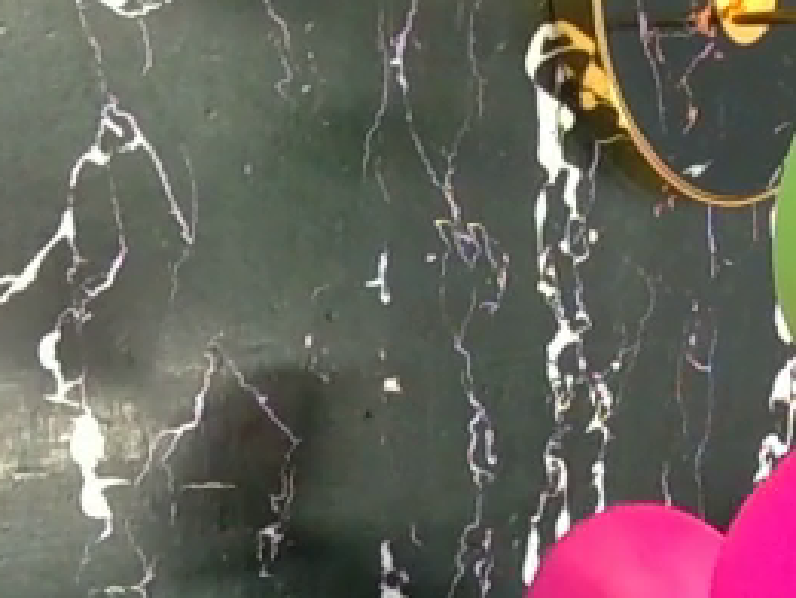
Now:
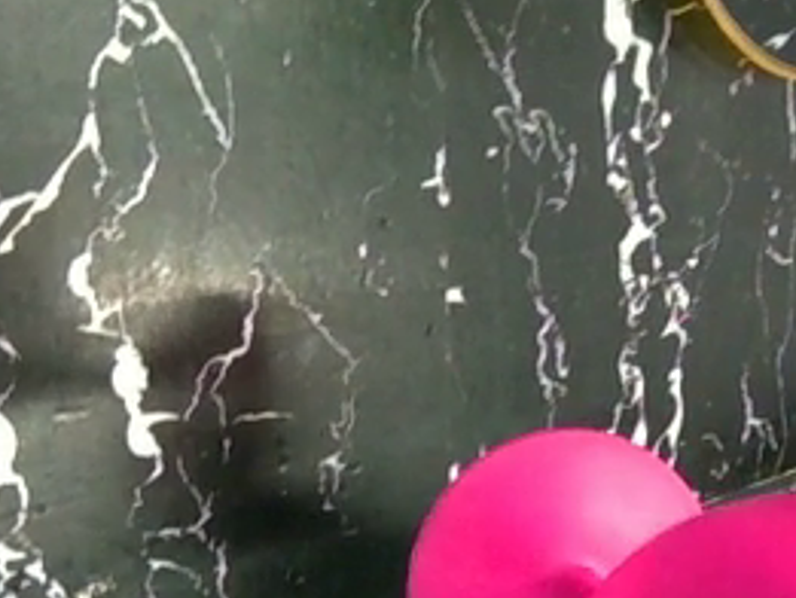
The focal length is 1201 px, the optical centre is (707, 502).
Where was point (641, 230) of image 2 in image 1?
[568, 334]
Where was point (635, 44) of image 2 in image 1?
[566, 168]
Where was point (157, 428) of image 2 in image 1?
[109, 492]
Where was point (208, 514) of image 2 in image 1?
[152, 574]
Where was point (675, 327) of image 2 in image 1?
[598, 424]
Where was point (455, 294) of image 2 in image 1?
[392, 384]
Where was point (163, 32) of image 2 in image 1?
[139, 141]
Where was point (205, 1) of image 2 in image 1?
[178, 117]
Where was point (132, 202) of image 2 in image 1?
[101, 288]
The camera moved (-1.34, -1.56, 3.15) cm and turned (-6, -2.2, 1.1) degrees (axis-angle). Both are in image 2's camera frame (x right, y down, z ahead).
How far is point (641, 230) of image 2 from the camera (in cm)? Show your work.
In image 1: (568, 334)
Lens distortion: small
Corrected for the turn = (568, 334) rotated by (6, 2.2, -1.1) degrees = (608, 207)
Parallax in x = 608 - 641 = -33 px
Pixels from centre = 608 - 707 = -99 px
Depth = (focal length * move right - pixels from centre * move ahead) / parallax = (1201 * (-1.34) - (-99) * 3.15) / (-33) = (-1609.34 - (-311.85)) / (-33) = -1297.49 / (-33) = 39.3 cm
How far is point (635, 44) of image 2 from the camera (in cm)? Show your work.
In image 1: (566, 168)
Lens distortion: small
Corrected for the turn = (566, 168) rotated by (6, 2.2, -1.1) degrees = (601, 32)
Parallax in x = 601 - 635 = -34 px
Pixels from centre = 601 - 707 = -106 px
Depth = (focal length * move right - pixels from centre * move ahead) / parallax = (1201 * (-1.34) - (-106) * 3.15) / (-34) = (-1609.34 - (-333.9)) / (-34) = -1275.44 / (-34) = 37.5 cm
